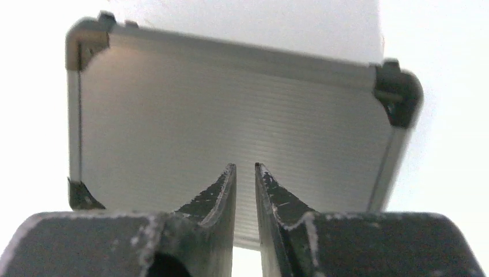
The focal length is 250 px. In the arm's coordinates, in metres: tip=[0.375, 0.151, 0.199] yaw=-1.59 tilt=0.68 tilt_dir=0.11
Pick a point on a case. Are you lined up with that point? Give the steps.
Case: at (189, 104)
Going straight down, the gripper lands at: (256, 138)
Gap right in the image: about -0.062 m
Gap up in the image: about 0.032 m
Image right, in the arm's axes = (cos(yaw), sin(yaw)) = (cos(-1.59), sin(-1.59)) = (-0.019, -1.000)
Image up, in the arm's axes = (-sin(yaw), cos(yaw)) = (1.000, -0.019)
Move = gap right * image right + gap up * image up = -0.062 * (-0.019, -1.000) + 0.032 * (1.000, -0.019) = (0.033, 0.061) m
Goal = tip + move = (0.375, 0.151) + (0.033, 0.061) = (0.408, 0.212) m
Length of the move = sqrt(0.033^2 + 0.061^2) = 0.069 m
Lined up (within 0.02 m)? 0.069 >= 0.02, so no
